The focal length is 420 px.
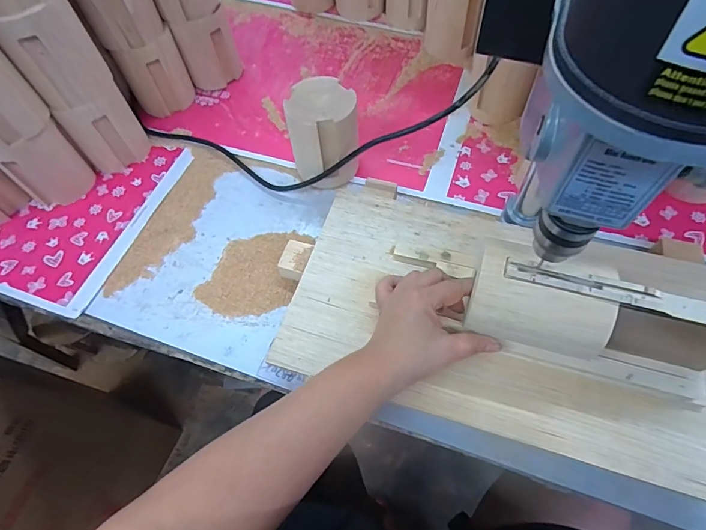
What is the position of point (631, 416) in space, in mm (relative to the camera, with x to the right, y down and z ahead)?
(225, 122, 337)

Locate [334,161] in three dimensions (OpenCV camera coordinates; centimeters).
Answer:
(-2.1, -11.9, 47.9)

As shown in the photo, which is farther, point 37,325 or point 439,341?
point 37,325

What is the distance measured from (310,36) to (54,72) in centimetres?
37.5

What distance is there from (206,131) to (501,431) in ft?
1.685

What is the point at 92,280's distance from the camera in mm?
467

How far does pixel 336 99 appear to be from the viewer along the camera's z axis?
0.448 metres

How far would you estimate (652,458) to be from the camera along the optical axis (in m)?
0.325

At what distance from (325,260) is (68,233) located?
330mm

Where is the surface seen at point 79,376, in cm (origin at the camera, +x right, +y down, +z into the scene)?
(-75.3, 30.6, 115.0)

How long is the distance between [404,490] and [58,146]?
3.052 ft

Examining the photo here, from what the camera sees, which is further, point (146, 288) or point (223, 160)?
point (223, 160)

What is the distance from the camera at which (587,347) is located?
0.313m

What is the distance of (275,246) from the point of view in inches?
18.86

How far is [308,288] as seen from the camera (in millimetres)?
419

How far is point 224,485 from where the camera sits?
260mm

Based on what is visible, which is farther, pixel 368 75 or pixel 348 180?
pixel 368 75

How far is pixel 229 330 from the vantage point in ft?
1.416

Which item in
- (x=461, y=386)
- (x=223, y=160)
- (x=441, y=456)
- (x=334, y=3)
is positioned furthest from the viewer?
(x=441, y=456)

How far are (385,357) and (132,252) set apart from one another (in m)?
0.340

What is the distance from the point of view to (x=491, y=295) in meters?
0.317

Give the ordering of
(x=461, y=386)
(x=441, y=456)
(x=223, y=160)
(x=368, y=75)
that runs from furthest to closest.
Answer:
(x=441, y=456), (x=368, y=75), (x=223, y=160), (x=461, y=386)

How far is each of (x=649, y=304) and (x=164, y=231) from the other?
48.7 centimetres
